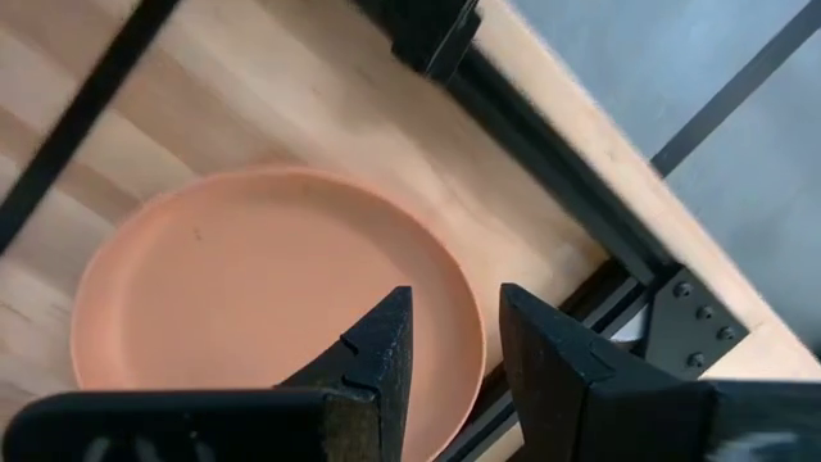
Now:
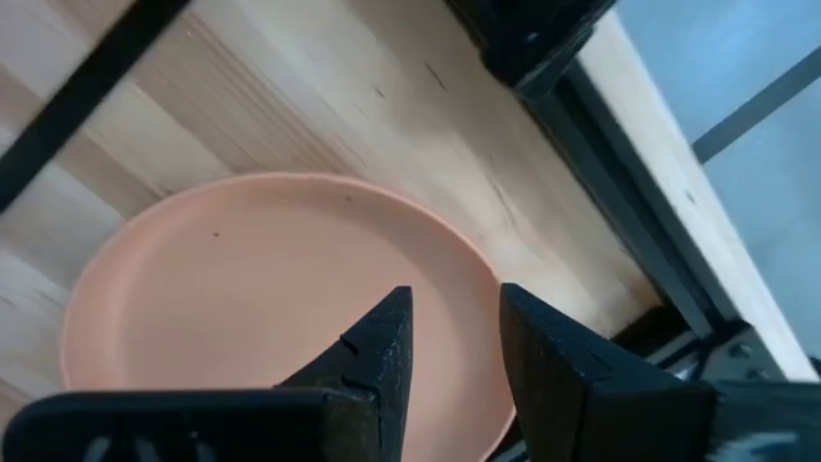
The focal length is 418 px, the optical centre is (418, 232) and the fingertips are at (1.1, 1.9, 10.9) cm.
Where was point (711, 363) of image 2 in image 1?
[659, 304]
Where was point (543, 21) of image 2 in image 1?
[439, 9]
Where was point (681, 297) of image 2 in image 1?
[622, 249]
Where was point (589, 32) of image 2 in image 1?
[473, 15]
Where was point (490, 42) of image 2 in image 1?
[398, 37]
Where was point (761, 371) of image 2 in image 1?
[706, 307]
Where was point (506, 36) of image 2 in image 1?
[409, 29]
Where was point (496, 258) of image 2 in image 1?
[446, 231]
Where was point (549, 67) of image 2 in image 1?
[446, 48]
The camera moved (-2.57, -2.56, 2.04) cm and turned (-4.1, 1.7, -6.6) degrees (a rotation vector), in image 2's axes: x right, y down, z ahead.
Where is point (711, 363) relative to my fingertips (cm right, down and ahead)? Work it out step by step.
Same point in image 1: (659, 304)
Lens distortion: small
Corrected for the turn = (659, 304) rotated by (4.1, -1.7, 6.6) degrees = (632, 298)
Disparity in x = 632 - 711 = -79 px
Pixels from centre = 632 - 418 = 214 px
Depth = (focal length * move right - pixels from centre * move ahead) / disparity = (418 * (-2.57) - 214 * 2.04) / (-79) = (-1074.26 - 436.56) / (-79) = -1510.82 / (-79) = 19.1 cm
Right of the camera: about 13.5 cm
Down from the camera: about 6.1 cm
Offset = (right, down, depth) - fingertips = (13.5, 6.1, 19.1) - (1.1, 1.9, 10.9) = (12.4, 4.2, 8.2) cm
Would the fingertips close on that exact spot? no
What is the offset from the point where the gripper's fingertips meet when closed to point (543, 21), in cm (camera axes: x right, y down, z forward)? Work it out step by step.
Same point in image 1: (439, 9)
Lens distortion: small
Corrected for the turn = (439, 9) rotated by (4.1, -1.7, 6.6) degrees = (455, -27)
Disparity in x = 455 - 543 = -88 px
Pixels from centre = 455 - 418 = 37 px
Depth = (focal length * move right - pixels from centre * move ahead) / disparity = (418 * (-2.57) - 37 * 2.04) / (-88) = (-1074.26 - 75.48) / (-88) = -1149.74 / (-88) = 13.1 cm
Right of the camera = (x - centre x) * depth / focal length = (543 - 418) * 13.1 / 418 = 3.9 cm
Down from the camera = (y - centre y) * depth / focal length = (21 - 232) * 13.1 / 418 = -6.6 cm
Offset = (right, down, depth) - fingertips = (3.9, -6.6, 13.1) - (1.1, 1.9, 10.9) = (2.8, -8.5, 2.2) cm
Would the fingertips close on that exact spot? no
